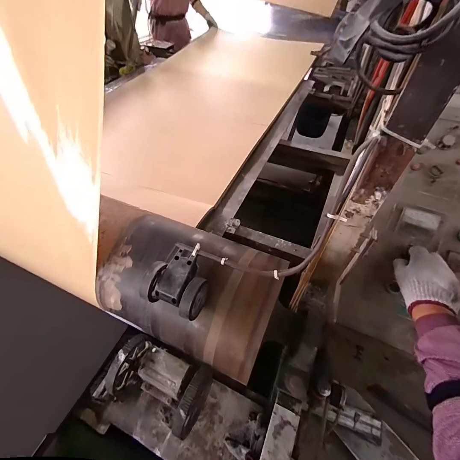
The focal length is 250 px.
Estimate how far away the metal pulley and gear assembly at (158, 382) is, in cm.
42.5
